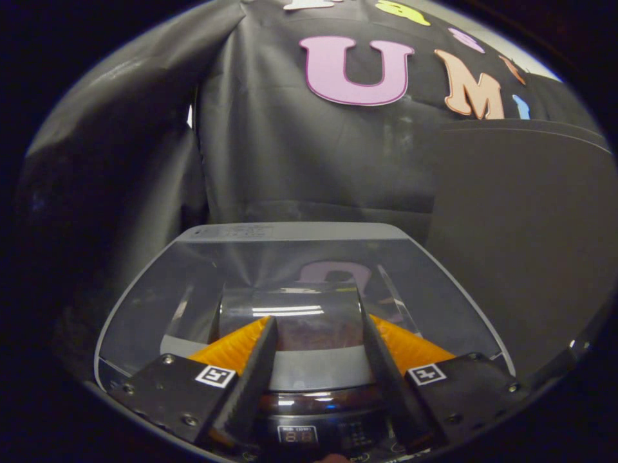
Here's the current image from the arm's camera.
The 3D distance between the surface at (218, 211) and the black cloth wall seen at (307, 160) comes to 0.23 metres.
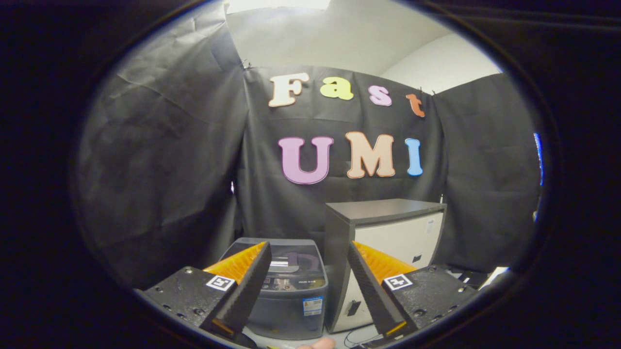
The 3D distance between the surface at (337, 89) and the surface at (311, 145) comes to 0.48 metres.
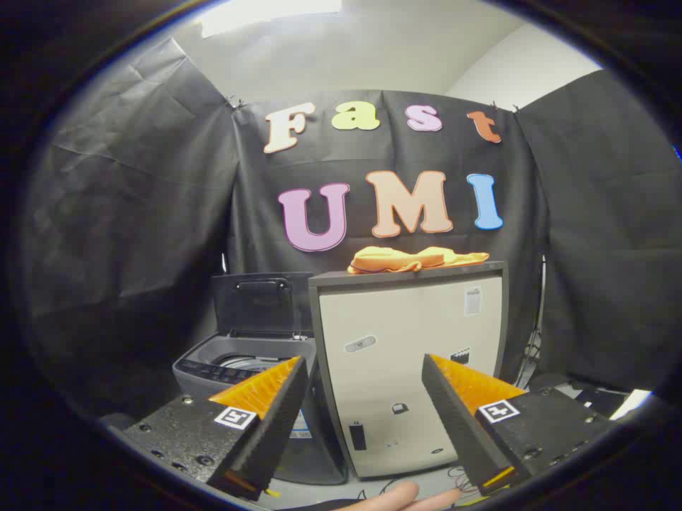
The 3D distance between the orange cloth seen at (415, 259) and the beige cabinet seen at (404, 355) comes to 0.20 metres.
